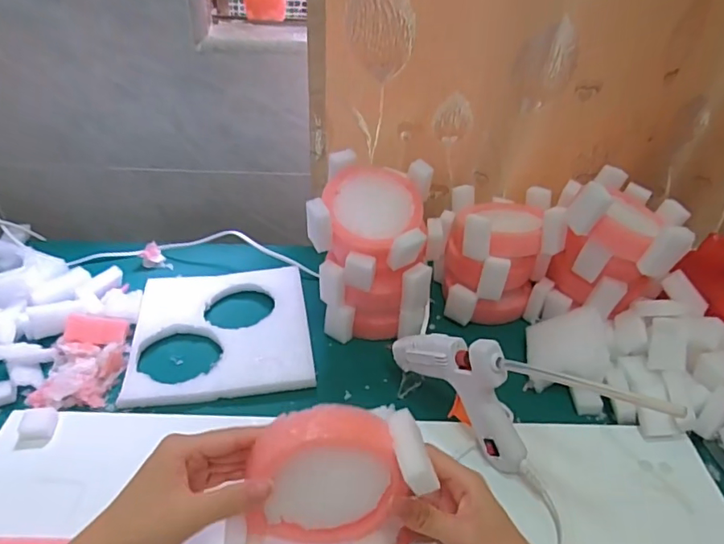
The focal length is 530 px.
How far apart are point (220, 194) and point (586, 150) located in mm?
520

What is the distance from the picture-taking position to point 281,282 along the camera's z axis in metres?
0.61

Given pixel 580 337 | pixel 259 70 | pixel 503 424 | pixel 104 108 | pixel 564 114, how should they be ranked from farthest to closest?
pixel 104 108 → pixel 259 70 → pixel 564 114 → pixel 580 337 → pixel 503 424

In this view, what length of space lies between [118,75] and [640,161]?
2.385 feet

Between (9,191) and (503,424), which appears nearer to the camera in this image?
(503,424)

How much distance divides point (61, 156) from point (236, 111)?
10.77 inches

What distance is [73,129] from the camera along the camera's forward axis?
2.509 feet

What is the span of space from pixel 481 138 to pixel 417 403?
33.3 cm

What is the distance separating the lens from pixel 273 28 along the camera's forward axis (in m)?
0.70

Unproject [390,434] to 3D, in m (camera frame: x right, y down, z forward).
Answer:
(0.018, 0.100, 0.328)

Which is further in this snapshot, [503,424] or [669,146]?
[669,146]

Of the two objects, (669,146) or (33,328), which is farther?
(669,146)

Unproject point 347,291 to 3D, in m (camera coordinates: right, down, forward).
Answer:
(-0.015, 0.020, 0.532)

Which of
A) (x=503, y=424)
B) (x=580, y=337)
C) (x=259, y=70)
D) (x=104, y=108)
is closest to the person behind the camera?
(x=503, y=424)

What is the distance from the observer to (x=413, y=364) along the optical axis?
18.68 inches

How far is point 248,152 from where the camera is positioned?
789 millimetres

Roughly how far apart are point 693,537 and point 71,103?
864mm

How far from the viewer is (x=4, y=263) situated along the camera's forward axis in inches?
24.72

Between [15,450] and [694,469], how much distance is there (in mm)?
559

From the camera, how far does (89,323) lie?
53.6cm

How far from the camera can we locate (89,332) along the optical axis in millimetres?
534

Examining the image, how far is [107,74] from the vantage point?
74.4 centimetres

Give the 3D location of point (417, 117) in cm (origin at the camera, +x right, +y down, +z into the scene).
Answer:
(6.8, -18.9, 64.9)
